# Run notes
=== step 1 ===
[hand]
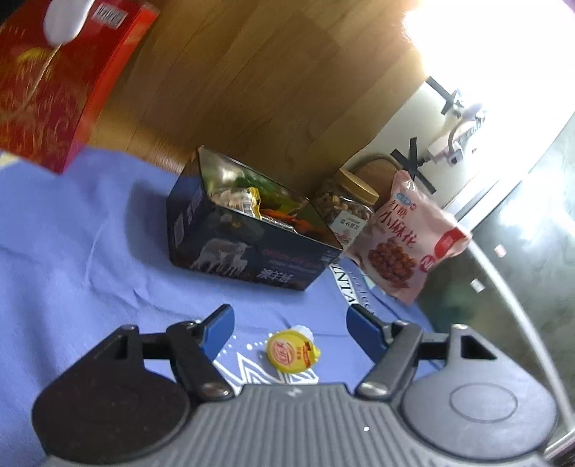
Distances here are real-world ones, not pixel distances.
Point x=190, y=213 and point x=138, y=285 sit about 8.3 centimeters from each other.
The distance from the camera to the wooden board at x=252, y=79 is 31.5 centimeters.
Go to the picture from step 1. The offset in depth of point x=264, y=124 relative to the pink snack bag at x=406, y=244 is -13.6 centimeters.
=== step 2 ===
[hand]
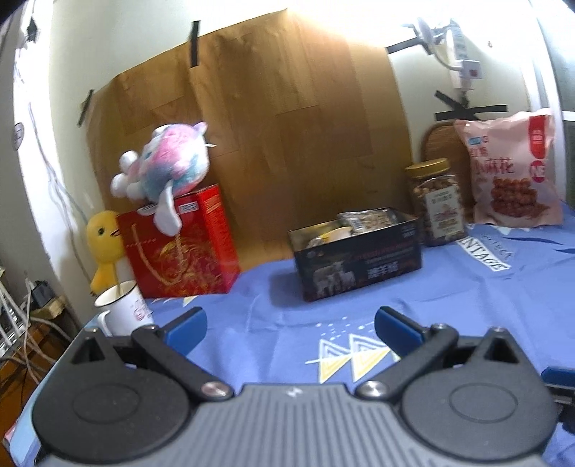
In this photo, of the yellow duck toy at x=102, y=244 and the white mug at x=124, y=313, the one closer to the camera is the white mug.
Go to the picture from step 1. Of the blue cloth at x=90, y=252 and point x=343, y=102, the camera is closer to the blue cloth at x=90, y=252.
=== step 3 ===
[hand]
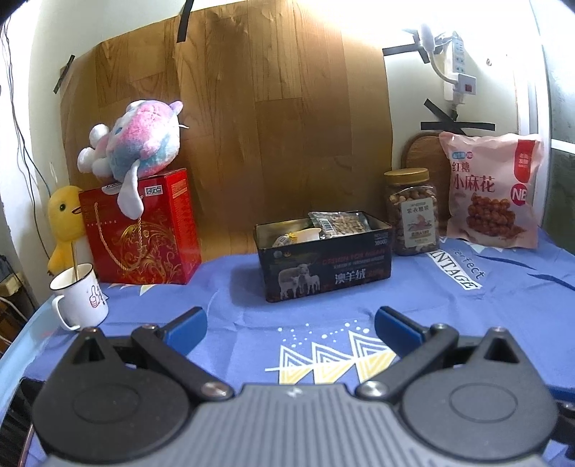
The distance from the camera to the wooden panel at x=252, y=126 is 45.4 centimeters.
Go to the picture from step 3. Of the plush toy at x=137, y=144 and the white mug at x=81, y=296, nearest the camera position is the white mug.
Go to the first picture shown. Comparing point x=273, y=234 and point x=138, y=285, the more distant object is point x=273, y=234.
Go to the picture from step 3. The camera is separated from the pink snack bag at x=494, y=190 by 38.2 centimeters.
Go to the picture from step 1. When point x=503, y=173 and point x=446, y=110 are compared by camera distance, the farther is point x=503, y=173.
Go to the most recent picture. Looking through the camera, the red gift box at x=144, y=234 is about 41.2 centimeters away.
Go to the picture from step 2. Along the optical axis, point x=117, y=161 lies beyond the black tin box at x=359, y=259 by 13.8 centimeters.
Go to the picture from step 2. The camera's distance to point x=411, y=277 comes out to 36.8 centimeters.
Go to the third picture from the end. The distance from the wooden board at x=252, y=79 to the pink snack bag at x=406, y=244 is 41.5 centimeters.
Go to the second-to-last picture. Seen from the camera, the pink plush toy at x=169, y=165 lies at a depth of 41.5 centimeters.
